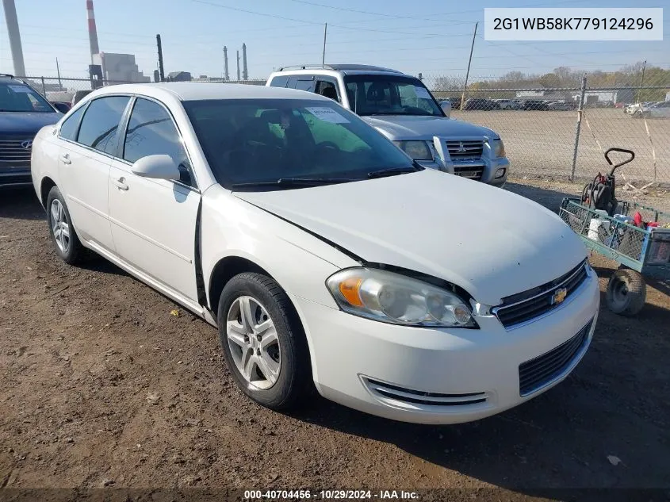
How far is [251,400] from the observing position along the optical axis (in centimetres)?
299

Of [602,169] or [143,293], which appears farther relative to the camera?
[602,169]

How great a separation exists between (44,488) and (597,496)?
2446mm

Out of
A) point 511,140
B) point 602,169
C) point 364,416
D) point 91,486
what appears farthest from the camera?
point 511,140

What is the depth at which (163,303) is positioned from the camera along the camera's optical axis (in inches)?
169

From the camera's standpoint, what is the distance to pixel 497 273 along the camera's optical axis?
7.86 ft

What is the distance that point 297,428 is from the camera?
9.08ft

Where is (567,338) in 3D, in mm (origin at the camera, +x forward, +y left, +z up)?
(2580, -1123, -422)

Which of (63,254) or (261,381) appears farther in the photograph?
(63,254)

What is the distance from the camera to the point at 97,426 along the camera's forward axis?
2.78 meters

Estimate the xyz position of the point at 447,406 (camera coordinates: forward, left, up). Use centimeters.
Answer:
(233, -49, -68)

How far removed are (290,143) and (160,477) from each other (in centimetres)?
213

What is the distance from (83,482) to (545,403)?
7.92 feet

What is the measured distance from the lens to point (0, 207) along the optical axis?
7492mm

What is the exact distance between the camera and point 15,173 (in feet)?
23.7

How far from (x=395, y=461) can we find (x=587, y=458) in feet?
3.09

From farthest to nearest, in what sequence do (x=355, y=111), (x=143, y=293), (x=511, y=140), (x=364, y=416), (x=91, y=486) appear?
(x=511, y=140)
(x=355, y=111)
(x=143, y=293)
(x=364, y=416)
(x=91, y=486)

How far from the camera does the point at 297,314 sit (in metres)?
2.56

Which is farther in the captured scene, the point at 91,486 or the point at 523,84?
the point at 523,84

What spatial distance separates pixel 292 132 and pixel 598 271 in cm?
334

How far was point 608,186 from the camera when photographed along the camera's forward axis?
5.00 meters

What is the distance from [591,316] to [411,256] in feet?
3.81

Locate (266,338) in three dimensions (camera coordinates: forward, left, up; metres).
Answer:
(2.74, 0.35, -0.45)
